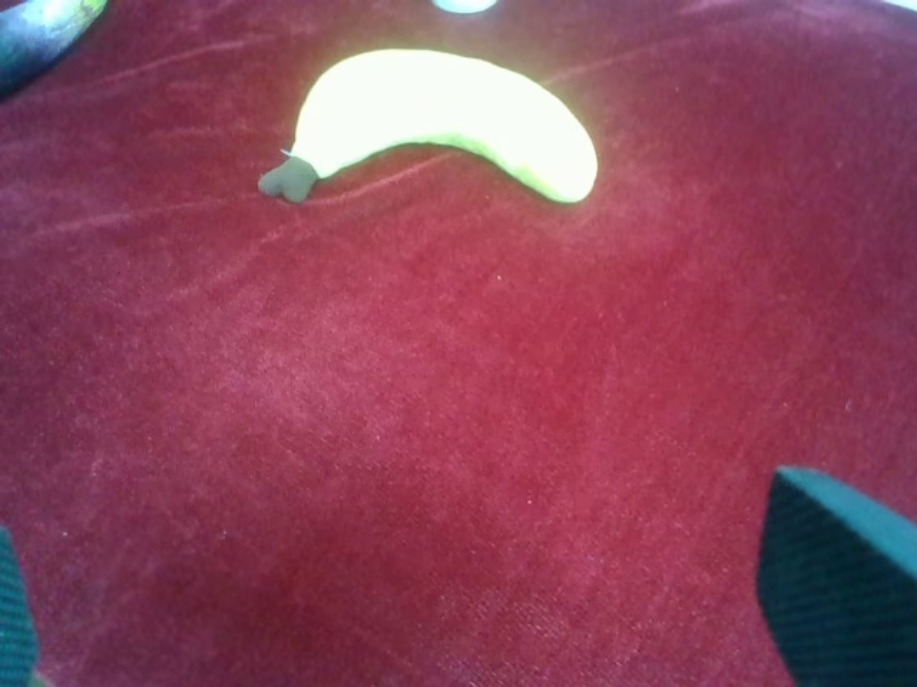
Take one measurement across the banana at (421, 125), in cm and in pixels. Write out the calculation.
Physical span ≈ 15.9 cm
Edges: (297, 125), (582, 125)
Apparent span = 582 - 297 = 285 px
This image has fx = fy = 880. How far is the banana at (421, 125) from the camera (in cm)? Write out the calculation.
Distance = focal length × physical span / apparent span = 880 × 15.9 / 285 = 49.1 cm
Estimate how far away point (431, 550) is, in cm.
37.3
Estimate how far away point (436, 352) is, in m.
0.43
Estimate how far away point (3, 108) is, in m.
0.55
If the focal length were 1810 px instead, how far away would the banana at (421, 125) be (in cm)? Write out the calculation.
Distance = focal length × physical span / apparent span = 1810 × 15.9 / 285 = 101.0 cm
